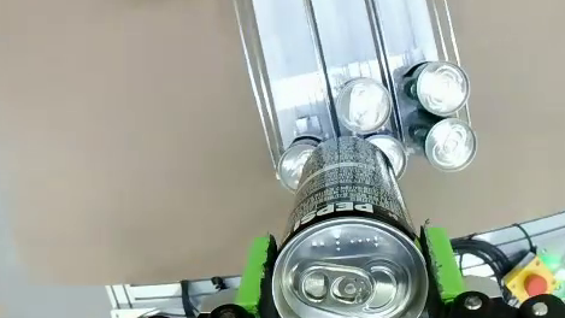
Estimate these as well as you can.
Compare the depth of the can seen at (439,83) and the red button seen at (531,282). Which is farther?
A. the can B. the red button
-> B
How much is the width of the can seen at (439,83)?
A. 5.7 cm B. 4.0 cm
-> A
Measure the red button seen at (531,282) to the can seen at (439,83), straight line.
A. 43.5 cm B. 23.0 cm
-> A
